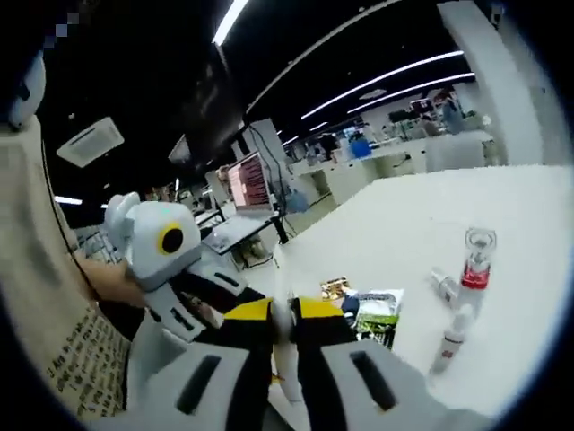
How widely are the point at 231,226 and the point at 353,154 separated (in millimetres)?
2635

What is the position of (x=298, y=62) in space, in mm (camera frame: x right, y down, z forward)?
(214, -2539, 2373)

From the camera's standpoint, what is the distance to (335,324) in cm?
7.6

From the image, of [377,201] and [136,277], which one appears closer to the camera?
[136,277]

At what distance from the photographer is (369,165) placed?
264.3cm

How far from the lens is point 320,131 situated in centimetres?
512.4

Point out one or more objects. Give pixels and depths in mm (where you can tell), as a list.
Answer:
- small white bottle (448, 346)
- laptop (247, 184): 764 mm
- red band (474, 279)
- table (404, 224): 495 mm

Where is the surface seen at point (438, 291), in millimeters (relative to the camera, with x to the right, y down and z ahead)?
(274, 137, 234)

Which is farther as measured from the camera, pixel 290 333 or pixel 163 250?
pixel 163 250

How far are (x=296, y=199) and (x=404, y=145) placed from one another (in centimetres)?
226.2

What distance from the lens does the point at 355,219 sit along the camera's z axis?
69.3cm

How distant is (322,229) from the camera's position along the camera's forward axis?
0.737m

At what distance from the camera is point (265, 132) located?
4.755 meters

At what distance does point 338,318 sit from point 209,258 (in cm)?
14.7

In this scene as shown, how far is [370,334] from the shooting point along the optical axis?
23.3 centimetres

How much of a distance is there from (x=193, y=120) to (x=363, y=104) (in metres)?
5.252

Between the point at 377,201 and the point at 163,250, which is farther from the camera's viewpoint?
the point at 377,201

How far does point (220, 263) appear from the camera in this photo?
184 mm
